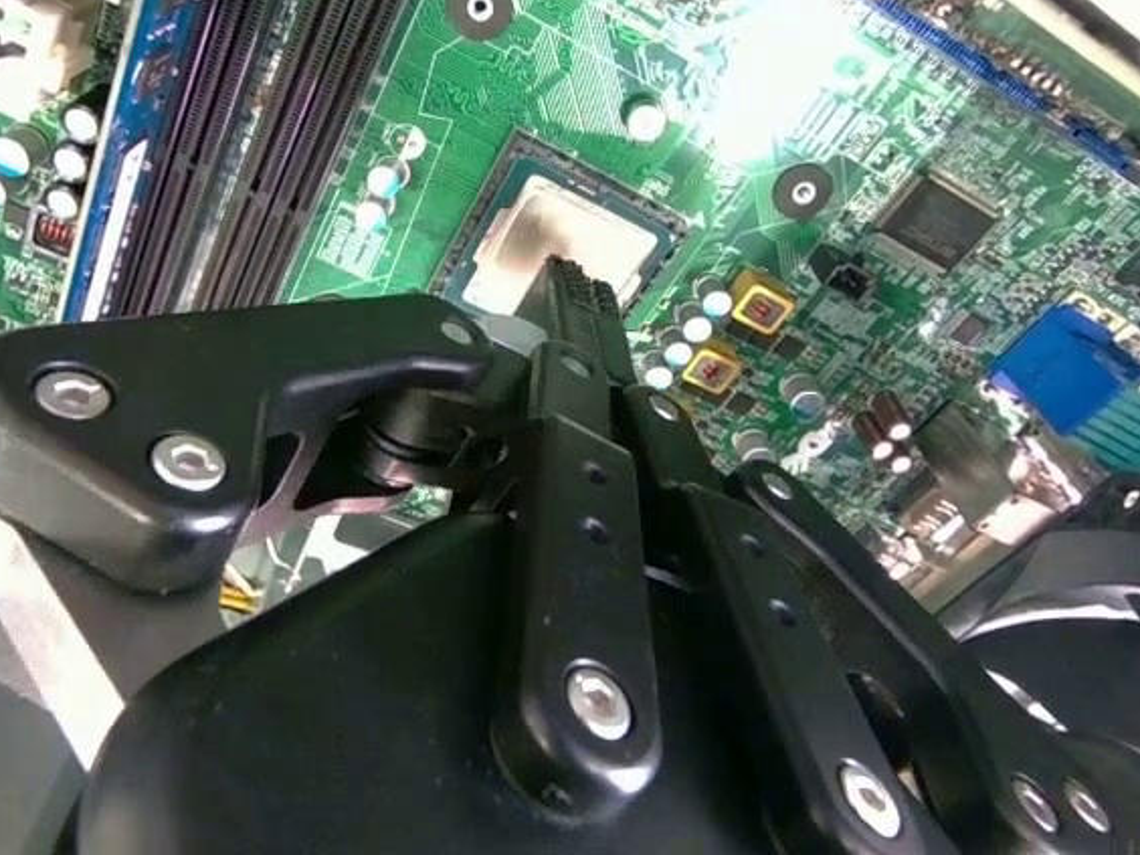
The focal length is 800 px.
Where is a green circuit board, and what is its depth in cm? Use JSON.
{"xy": [777, 71], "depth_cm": 15.3}
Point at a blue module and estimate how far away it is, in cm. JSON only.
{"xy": [1090, 391], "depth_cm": 16.5}
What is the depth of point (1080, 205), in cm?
16.7
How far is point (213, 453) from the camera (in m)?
0.074
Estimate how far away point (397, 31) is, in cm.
14.9
